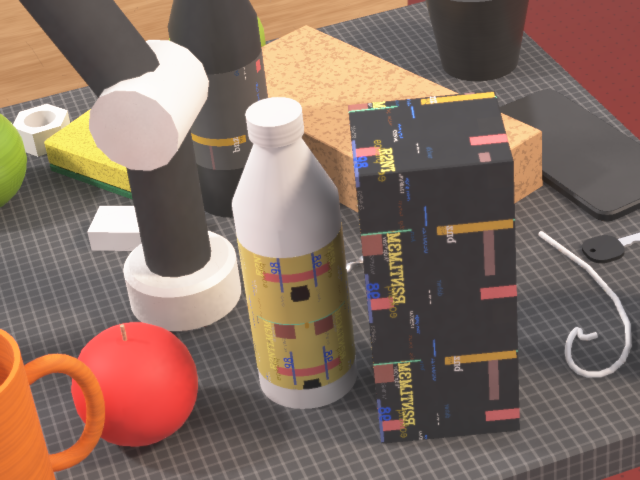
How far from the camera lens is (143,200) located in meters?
0.898

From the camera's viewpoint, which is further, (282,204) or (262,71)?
(262,71)

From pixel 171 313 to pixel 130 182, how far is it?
8.7cm

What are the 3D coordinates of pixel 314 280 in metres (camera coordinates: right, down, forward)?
(-0.003, 0.022, 0.817)

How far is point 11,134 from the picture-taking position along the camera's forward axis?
3.434 ft

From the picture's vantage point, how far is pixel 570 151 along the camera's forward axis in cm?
104.9

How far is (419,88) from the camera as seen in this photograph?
3.496ft

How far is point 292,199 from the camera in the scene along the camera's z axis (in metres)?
0.791

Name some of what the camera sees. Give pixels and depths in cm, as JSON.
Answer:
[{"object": "phone", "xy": [582, 154], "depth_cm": 104.5}]

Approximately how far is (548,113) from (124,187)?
0.316 metres

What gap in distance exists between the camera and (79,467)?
33.34 inches

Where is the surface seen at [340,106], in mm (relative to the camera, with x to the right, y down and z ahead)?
(15, -95, 1056)

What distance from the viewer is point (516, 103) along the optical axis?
43.66 inches

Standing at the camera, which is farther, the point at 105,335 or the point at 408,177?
the point at 105,335

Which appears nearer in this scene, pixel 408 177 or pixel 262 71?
pixel 408 177

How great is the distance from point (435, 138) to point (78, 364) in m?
0.222

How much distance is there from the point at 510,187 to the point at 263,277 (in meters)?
0.156

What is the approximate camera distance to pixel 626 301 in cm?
92.1
